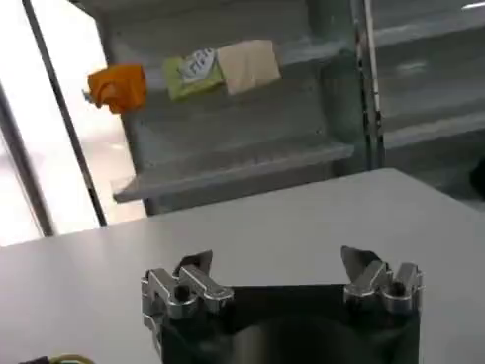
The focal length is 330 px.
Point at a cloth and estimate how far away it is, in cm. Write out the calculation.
Location: (245, 58)
Edges: (223, 72), (275, 57)
Span in pixels = sqrt((275 - 223)**2 + (72 - 57)**2) = 54 px
Physical span ~ 18.4 cm
Distance = focal length * physical span / span in pixels = 330 * 18.4 / 54 = 112.4 cm
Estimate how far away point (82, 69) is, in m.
1.608
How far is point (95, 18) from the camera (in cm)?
135.2
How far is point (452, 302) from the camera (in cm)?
27.6
